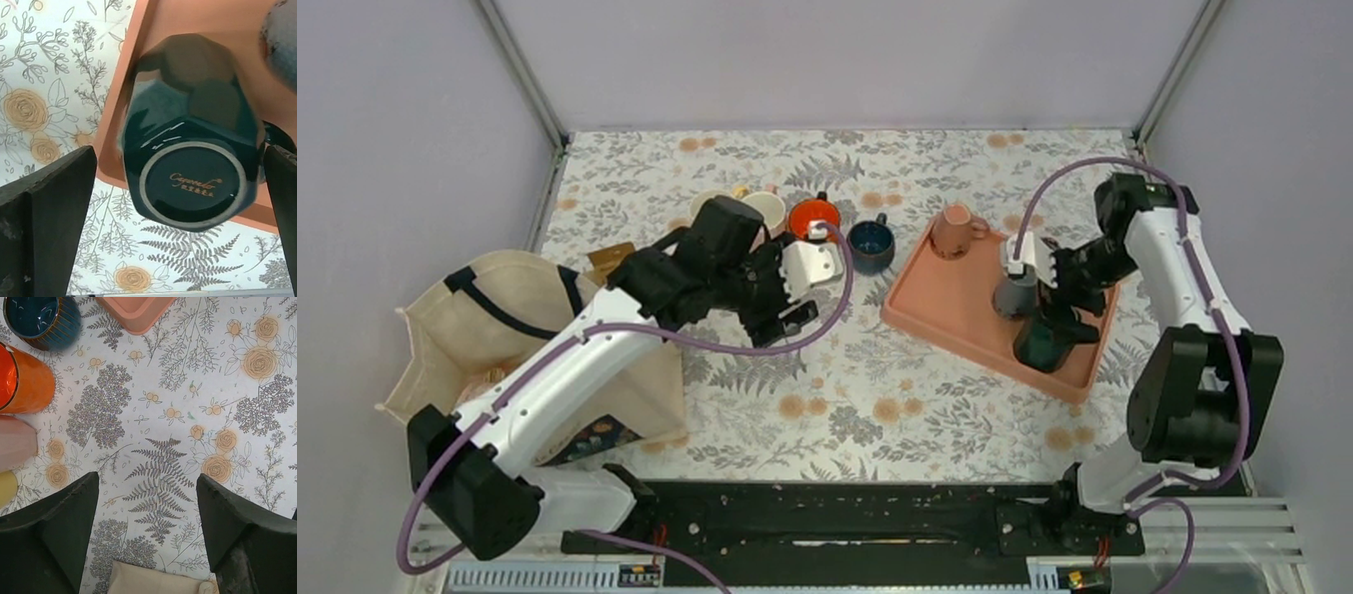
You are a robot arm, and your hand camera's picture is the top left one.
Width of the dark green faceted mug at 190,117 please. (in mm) 62 millimetres
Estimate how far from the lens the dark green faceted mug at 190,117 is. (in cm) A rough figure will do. Estimated at 13 centimetres.
